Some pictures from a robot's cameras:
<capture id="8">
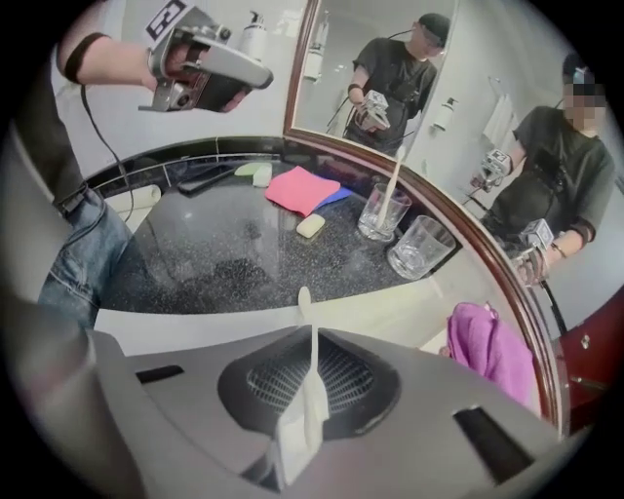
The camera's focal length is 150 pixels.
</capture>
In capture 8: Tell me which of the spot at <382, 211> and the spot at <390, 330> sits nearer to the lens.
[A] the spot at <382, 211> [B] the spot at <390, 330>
B
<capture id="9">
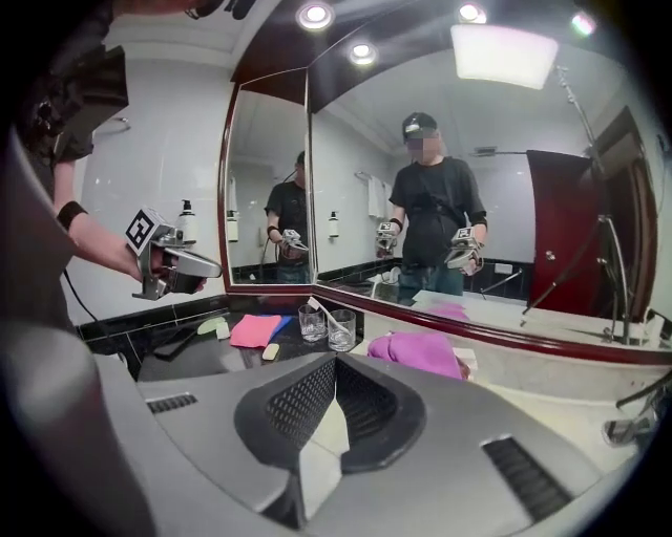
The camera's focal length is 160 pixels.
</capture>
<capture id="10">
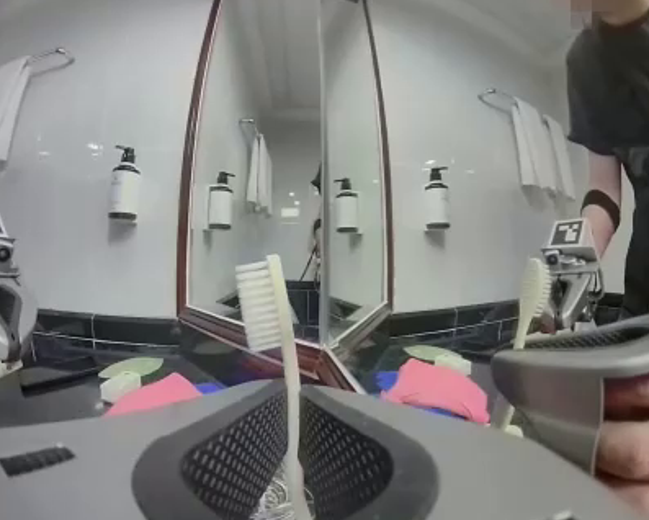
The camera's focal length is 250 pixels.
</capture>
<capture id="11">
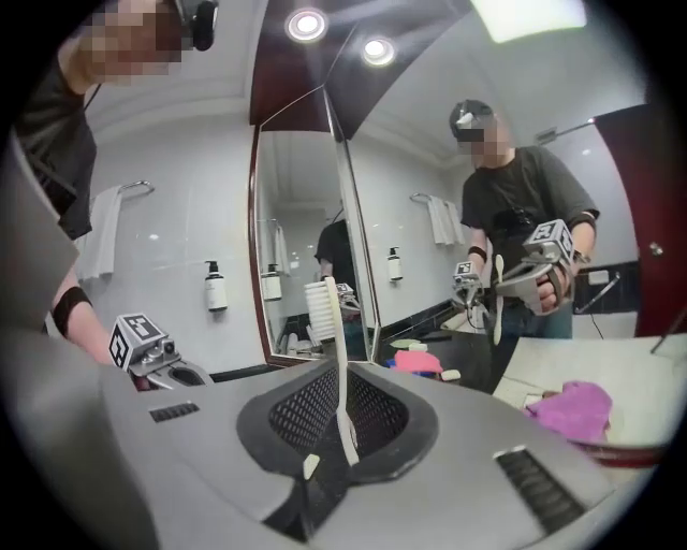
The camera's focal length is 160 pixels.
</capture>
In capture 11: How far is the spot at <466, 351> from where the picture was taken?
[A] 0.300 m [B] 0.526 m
B
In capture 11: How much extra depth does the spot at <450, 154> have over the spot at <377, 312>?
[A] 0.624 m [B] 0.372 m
B
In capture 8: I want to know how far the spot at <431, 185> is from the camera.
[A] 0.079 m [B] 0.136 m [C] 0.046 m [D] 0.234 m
D
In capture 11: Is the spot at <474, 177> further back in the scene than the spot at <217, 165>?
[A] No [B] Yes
B
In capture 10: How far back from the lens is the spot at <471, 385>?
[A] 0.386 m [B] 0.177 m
A
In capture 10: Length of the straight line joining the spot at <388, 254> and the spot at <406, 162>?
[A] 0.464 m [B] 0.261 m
B
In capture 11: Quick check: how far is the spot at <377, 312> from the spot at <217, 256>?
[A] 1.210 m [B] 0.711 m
B
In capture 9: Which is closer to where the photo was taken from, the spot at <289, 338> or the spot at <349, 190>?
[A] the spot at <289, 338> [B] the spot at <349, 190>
A
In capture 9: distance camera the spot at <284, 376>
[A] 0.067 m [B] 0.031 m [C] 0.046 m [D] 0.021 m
A
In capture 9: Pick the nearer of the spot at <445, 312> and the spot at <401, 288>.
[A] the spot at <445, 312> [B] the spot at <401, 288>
A
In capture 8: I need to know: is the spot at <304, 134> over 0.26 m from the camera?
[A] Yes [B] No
A
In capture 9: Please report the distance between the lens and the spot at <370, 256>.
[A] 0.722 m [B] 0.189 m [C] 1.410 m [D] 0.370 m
C
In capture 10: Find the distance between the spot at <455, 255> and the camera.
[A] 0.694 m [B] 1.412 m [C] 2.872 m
A
